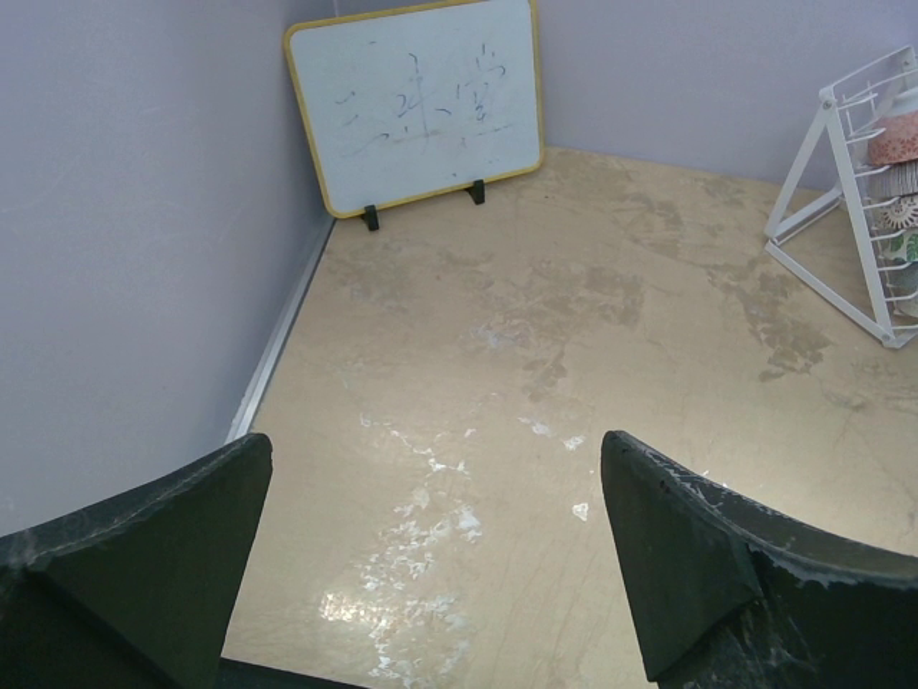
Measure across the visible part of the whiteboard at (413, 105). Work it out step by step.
Physical size ≈ 29.4 cm
Endpoints: (306, 123), (539, 86)
Size in the image = sqrt((539 - 306)^2 + (123 - 86)^2) = 236 px
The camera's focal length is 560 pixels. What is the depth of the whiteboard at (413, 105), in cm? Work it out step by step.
Depth = focal length * physical size / size in the image = 560 * 29.4 / 236 = 69.8 cm
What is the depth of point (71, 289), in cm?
36.0
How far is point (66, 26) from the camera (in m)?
0.326
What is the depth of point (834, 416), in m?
0.604
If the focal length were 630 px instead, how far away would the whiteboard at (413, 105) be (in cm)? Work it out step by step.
Depth = focal length * physical size / size in the image = 630 * 29.4 / 236 = 78.5 cm
